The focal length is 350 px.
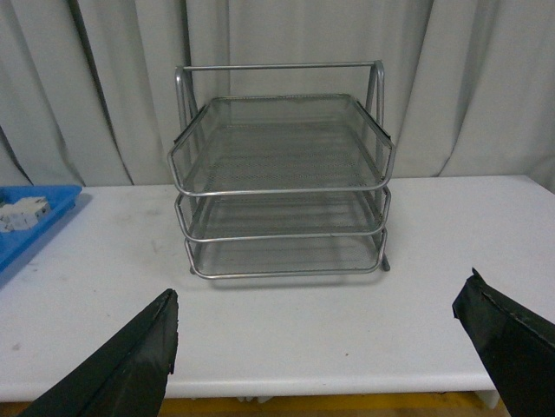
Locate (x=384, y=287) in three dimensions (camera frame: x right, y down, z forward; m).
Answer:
(0.146, 0.103, 0.473)

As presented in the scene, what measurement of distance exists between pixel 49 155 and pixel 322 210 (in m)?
0.577

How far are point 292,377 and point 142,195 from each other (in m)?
0.519

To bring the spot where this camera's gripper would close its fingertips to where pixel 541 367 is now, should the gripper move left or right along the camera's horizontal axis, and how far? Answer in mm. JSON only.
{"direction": "right", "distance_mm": 48}

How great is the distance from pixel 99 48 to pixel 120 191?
287mm

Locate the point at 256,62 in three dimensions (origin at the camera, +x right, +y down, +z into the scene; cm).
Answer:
(-3.9, -27.2, 62.2)

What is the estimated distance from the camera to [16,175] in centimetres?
74.8

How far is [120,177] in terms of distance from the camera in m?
0.758

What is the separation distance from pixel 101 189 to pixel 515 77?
856mm

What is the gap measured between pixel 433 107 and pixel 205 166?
0.442 m

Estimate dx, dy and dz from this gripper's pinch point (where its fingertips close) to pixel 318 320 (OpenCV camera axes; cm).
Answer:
(4.3, 11.1, 32.8)

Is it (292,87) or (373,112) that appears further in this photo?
(292,87)

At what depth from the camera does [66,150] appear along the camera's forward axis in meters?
0.726

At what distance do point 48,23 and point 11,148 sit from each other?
296 millimetres

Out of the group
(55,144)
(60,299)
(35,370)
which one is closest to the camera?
(35,370)

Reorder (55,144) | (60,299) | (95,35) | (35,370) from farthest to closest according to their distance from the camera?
(55,144) > (95,35) > (60,299) > (35,370)

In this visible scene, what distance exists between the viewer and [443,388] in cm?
35.9

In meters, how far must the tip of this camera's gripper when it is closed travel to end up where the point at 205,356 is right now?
0.332

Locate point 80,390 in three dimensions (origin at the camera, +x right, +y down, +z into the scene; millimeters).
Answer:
(-37, 33, 64)

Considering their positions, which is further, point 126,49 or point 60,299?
point 126,49

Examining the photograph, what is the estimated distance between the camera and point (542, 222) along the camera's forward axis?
0.595 metres

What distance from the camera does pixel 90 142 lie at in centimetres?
69.9

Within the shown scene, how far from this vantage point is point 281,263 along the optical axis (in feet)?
1.719

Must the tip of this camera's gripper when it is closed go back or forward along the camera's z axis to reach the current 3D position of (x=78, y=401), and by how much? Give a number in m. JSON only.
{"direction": "back", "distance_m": 0.039}

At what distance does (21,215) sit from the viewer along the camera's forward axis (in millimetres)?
606

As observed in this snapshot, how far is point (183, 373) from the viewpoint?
1.219 feet

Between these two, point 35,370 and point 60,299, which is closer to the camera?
point 35,370
